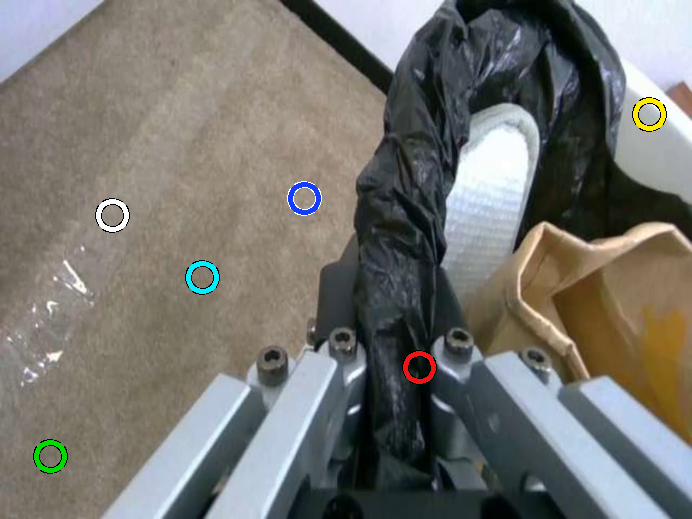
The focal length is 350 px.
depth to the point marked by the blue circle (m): 0.667
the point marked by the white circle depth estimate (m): 0.477
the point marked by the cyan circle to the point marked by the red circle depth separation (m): 0.411
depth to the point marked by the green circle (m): 0.360
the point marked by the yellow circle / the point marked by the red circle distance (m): 0.153
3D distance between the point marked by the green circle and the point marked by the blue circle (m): 0.451
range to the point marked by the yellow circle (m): 0.160
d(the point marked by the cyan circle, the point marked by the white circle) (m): 0.132
